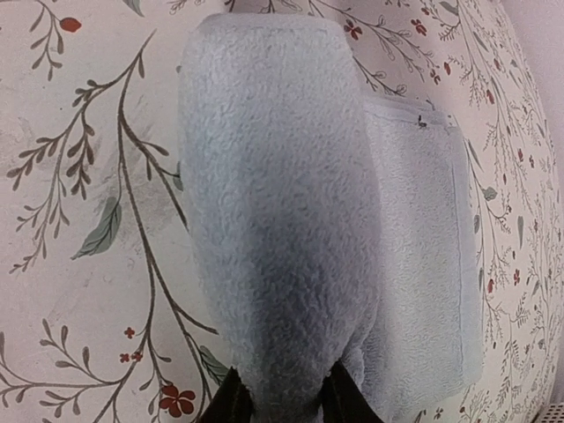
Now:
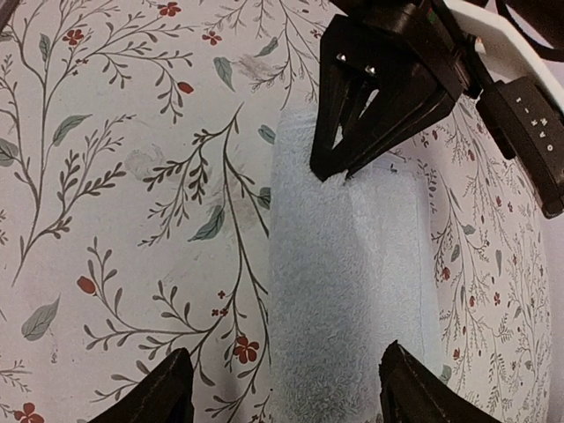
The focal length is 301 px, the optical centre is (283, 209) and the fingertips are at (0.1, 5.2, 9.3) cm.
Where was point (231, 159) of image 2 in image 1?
[130, 119]
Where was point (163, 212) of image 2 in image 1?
[35, 220]
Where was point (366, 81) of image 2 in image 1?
out of view
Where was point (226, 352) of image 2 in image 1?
[149, 406]
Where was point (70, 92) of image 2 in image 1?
out of view
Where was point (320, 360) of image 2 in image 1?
out of view
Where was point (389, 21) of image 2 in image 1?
out of view
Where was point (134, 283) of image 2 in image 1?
[14, 325]
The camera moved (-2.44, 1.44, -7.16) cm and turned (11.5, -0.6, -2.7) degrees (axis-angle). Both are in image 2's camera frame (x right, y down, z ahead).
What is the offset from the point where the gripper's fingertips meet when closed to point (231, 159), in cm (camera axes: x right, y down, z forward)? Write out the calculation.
Match in image 1: (130, 119)
Lens distortion: too large to triangulate
Depth by eye ≈ 17.8 cm
Right of the camera = (x - centre x) · depth / focal length = (231 - 283) · 17.8 / 301 = -3.1 cm
Down from the camera = (y - centre y) · depth / focal length = (159 - 209) · 17.8 / 301 = -3.0 cm
From the fingertips = (right, down, depth) - fingertips = (-3.1, -3.0, 17.8) - (0.1, 5.2, 9.3) = (-3.2, -8.2, 8.5) cm
Between the fingers? no
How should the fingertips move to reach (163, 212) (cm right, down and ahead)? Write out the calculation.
Match in image 1: (35, 220)
Lens distortion: too large to triangulate
Depth by eye ≈ 15.3 cm
Right of the camera ≈ -6.4 cm
Down from the camera ≈ 0.2 cm
From the fingertips = (right, down, depth) - fingertips = (-6.4, 0.2, 15.3) - (0.1, 5.2, 9.3) = (-6.5, -5.0, 6.0) cm
Between the fingers? no
